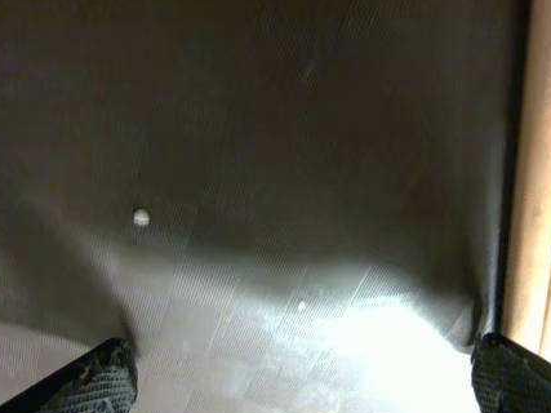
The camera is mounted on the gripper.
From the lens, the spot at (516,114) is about 7.2 centimeters away.
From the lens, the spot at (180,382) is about 10.6 centimeters away.
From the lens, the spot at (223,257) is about 8.9 centimeters away.
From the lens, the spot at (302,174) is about 7.9 centimeters away.
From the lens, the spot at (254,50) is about 7.0 centimeters away.
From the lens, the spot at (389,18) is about 6.6 centimeters away.
